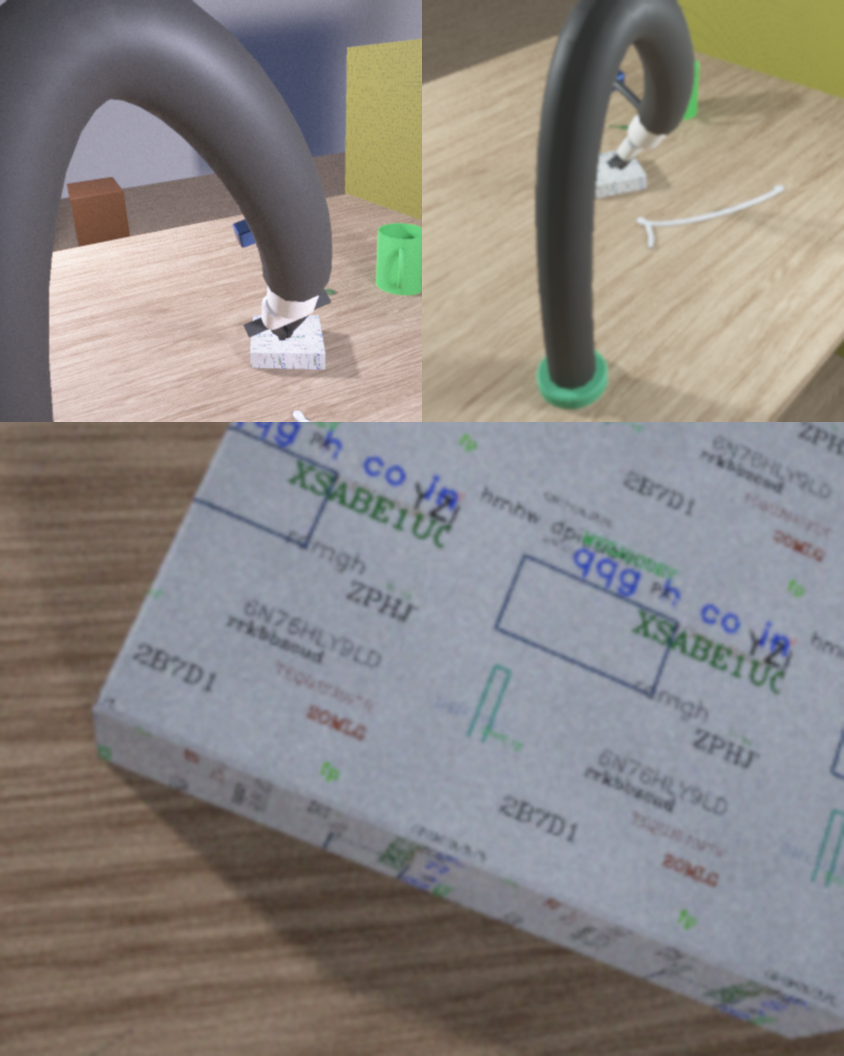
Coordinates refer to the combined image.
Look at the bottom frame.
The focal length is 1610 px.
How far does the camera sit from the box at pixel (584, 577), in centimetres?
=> 22.2cm
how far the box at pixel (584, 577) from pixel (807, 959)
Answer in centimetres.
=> 6.0cm
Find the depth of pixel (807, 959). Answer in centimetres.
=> 21.4cm
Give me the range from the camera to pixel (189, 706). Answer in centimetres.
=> 20.9cm
